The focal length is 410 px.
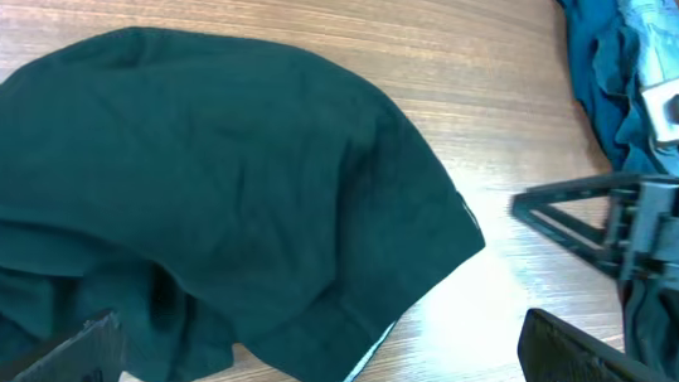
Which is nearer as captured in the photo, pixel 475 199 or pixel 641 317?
pixel 475 199

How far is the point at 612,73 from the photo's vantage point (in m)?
0.539

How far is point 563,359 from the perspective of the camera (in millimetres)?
81

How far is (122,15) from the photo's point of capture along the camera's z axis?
12.98 inches

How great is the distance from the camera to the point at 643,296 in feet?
1.589

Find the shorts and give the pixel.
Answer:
[200, 197]

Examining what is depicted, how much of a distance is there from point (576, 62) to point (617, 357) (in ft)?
1.939

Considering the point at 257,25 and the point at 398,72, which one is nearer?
the point at 257,25

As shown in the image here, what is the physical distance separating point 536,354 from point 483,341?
1.090ft

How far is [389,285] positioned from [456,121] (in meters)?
0.209

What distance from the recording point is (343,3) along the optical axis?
430 mm

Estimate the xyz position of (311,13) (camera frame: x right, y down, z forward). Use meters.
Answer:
(-0.028, -0.180, 0.410)

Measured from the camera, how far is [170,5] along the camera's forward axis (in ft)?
1.145

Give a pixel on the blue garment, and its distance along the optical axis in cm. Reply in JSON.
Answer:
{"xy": [604, 71], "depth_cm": 53.7}

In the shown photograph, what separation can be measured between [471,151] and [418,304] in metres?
0.179

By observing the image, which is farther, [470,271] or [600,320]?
[600,320]

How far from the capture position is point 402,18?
0.459 metres

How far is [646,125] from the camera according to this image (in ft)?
1.698

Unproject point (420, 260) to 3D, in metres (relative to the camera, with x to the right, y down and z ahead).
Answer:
(0.069, 0.059, 0.354)
